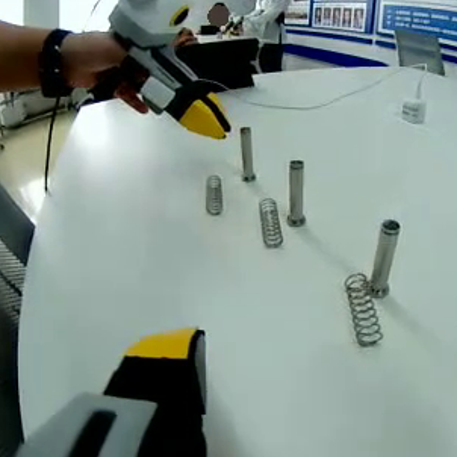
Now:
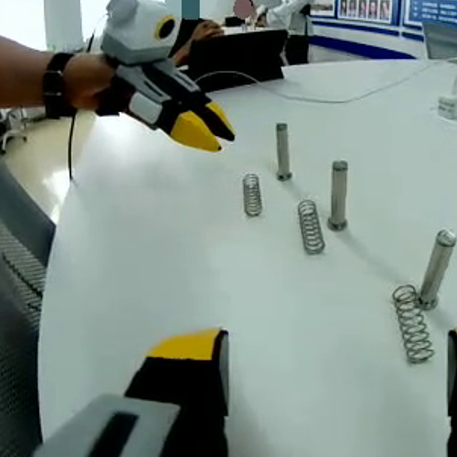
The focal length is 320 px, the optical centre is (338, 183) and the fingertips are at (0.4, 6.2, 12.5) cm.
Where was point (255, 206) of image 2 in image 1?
[216, 205]
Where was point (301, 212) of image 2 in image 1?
[262, 210]
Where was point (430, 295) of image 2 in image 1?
[381, 284]
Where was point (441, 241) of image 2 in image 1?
[386, 230]
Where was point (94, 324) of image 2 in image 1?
[72, 320]
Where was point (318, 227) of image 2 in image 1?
[278, 223]
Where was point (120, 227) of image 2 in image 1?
[93, 226]
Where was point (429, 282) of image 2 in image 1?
[378, 270]
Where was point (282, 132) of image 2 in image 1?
[246, 136]
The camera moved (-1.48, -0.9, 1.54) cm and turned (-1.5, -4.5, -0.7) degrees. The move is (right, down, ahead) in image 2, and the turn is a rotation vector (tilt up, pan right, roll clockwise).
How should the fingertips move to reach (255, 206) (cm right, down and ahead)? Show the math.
Same point in image 1: (216, 205)
Lens distortion: too large to triangulate
Estimated depth ~ 27.7 cm
Right of the camera ~ -7.4 cm
Down from the camera ~ 2.0 cm
Offset = (right, down, depth) - fingertips = (-7.4, 2.0, 27.7) - (0.4, 6.2, 12.5) = (-7.8, -4.2, 15.2) cm
Between the fingers? no
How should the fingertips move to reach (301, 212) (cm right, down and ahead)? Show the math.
Same point in image 1: (262, 210)
Lens distortion: too large to triangulate
Estimated depth ~ 26.7 cm
Right of the camera = (x - centre x) * depth / focal length = (301 - 338) * 26.7 / 320 = -3.1 cm
Down from the camera = (y - centre y) * depth / focal length = (212 - 183) * 26.7 / 320 = 2.4 cm
Offset = (right, down, depth) - fingertips = (-3.1, 2.4, 26.7) - (0.4, 6.2, 12.5) = (-3.5, -3.8, 14.2) cm
Between the fingers? no
